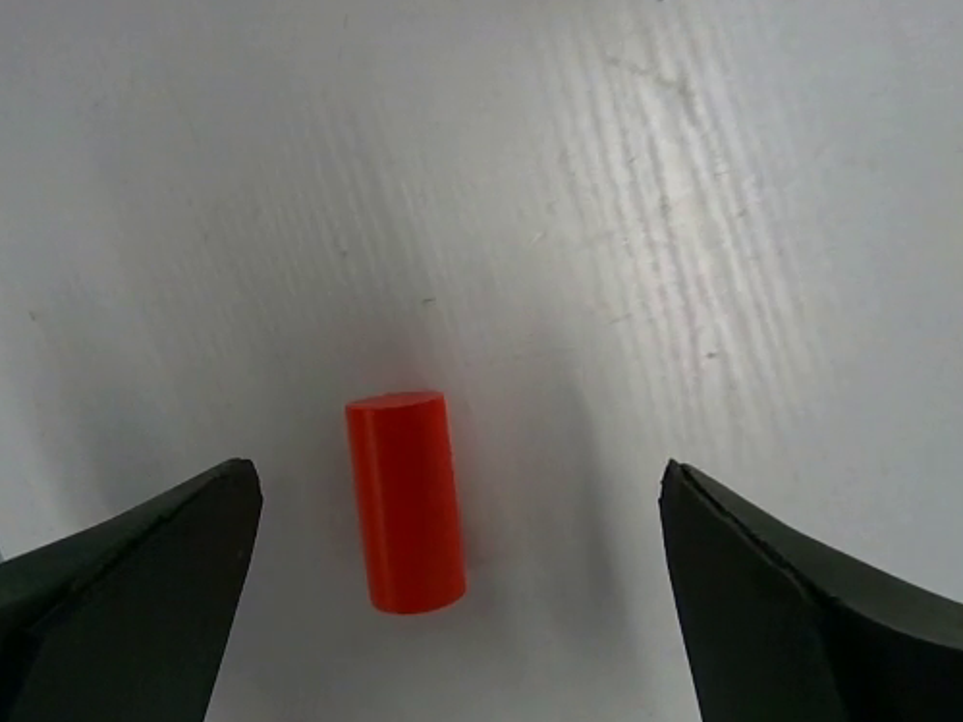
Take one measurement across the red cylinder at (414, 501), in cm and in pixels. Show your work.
Actual size ~ 2.4 cm
Endpoints: (359, 509), (457, 496)
Size in pixels = sqrt((457 - 359)**2 + (509 - 496)**2) = 99 px
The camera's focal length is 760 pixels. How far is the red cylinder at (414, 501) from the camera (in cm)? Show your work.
Distance = focal length * actual size / size in pixels = 760 * 2.4 / 99 = 18.4 cm
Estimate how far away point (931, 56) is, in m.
0.179
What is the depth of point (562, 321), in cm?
19.2
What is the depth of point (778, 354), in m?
0.191
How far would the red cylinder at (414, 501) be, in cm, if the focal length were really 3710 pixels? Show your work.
Distance = focal length * actual size / size in pixels = 3710 * 2.4 / 99 = 89.9 cm
